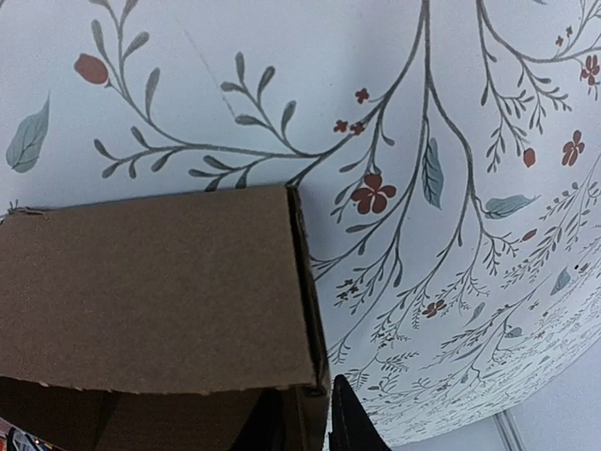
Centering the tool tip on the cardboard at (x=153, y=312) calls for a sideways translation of 3.1 cm to the left.
